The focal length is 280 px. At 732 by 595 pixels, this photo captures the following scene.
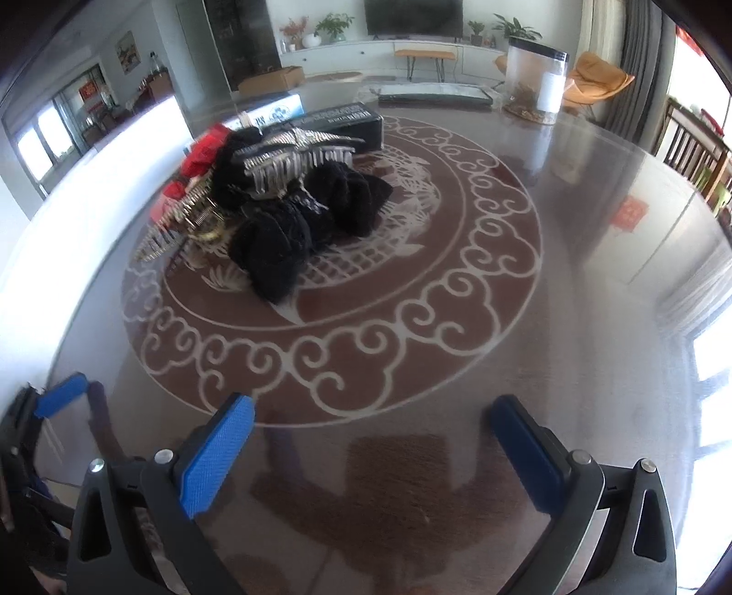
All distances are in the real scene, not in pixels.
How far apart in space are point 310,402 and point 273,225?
84mm

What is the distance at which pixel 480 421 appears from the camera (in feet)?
0.360

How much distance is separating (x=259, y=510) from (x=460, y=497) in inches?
3.47

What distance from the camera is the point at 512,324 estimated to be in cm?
13.0

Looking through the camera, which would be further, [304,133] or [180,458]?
[304,133]

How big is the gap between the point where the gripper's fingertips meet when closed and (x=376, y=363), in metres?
0.014

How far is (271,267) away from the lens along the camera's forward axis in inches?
5.03

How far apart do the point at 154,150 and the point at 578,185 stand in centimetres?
46.8

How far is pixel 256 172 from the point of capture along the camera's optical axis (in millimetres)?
146

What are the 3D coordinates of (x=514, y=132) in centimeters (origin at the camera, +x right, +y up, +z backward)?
(16.4, 20.7, -23.9)

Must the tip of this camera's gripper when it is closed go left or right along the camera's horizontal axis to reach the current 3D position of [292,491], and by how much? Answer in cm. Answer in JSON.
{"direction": "left", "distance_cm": 3.5}

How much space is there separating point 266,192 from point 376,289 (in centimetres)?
9.6

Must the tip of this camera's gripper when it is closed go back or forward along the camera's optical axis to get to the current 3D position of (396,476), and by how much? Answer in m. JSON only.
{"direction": "back", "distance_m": 0.027}

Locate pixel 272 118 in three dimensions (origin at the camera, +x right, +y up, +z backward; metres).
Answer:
(-0.108, 0.216, -0.242)

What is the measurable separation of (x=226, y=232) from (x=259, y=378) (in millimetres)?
121

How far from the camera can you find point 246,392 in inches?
4.93

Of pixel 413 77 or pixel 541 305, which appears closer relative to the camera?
pixel 541 305

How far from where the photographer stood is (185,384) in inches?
5.10

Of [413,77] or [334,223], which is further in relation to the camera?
[413,77]

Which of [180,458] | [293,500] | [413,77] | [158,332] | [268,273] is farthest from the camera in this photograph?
[413,77]

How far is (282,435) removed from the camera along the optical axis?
114mm

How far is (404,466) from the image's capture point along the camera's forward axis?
0.104m

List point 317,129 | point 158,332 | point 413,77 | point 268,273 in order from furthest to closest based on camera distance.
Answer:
point 413,77 → point 317,129 → point 158,332 → point 268,273

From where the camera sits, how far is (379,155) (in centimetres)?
21.7

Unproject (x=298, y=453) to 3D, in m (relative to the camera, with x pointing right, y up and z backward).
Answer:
(-0.032, -0.061, -0.110)

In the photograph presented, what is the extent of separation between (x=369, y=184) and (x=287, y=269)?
6.8 centimetres

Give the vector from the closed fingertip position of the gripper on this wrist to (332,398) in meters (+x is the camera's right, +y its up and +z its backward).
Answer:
(-0.018, -0.001, 0.008)
